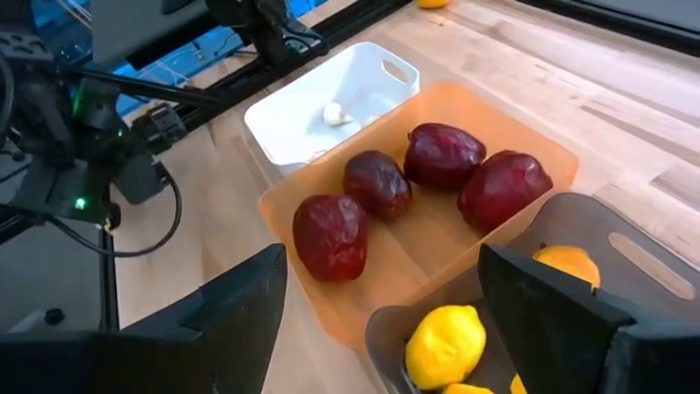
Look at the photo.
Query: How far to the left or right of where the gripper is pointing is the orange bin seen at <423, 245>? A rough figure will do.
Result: Right 2 inches.
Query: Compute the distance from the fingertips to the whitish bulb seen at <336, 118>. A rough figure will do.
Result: 16 inches.
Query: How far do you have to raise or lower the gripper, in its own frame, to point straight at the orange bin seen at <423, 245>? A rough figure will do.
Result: Down 5 inches.
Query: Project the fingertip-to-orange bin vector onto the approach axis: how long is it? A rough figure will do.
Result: 9 inches.
